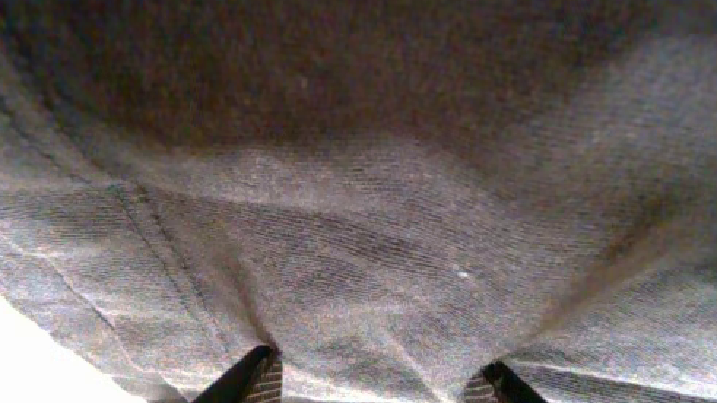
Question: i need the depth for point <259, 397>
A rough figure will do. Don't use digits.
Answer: Eighty-one millimetres

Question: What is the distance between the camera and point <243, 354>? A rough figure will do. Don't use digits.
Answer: One hundred twelve millimetres

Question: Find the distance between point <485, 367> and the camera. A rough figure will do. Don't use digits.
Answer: Eighty-five millimetres

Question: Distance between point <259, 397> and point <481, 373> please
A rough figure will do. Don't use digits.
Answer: Forty millimetres

